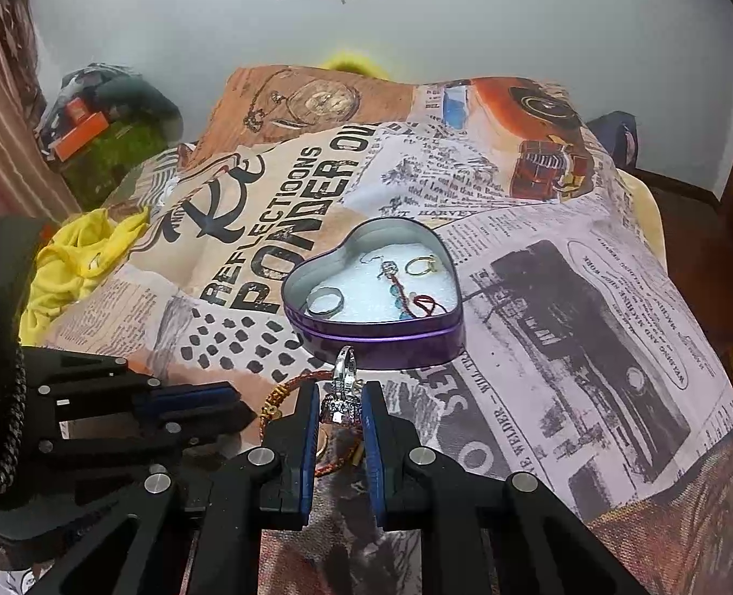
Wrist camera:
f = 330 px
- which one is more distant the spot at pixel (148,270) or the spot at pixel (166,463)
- The more distant is the spot at pixel (148,270).
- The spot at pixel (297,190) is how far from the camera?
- It's roughly 30.4 cm from the lens.
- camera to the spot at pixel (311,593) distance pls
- I'd estimate 9.6 cm.
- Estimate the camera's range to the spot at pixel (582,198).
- Maybe 28.3 cm.
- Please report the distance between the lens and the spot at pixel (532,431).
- 13.1 cm from the camera.
